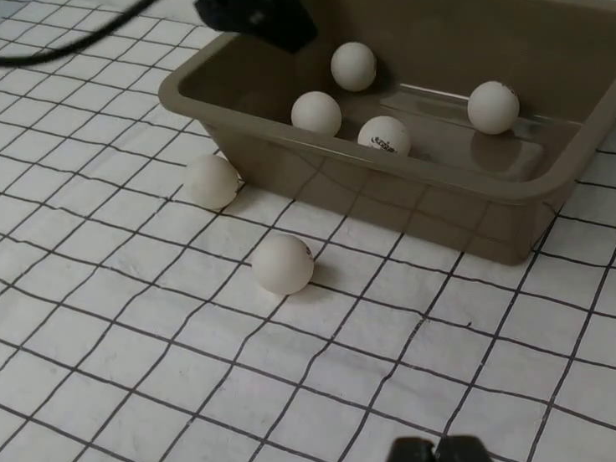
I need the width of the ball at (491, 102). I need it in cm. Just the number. 4.0
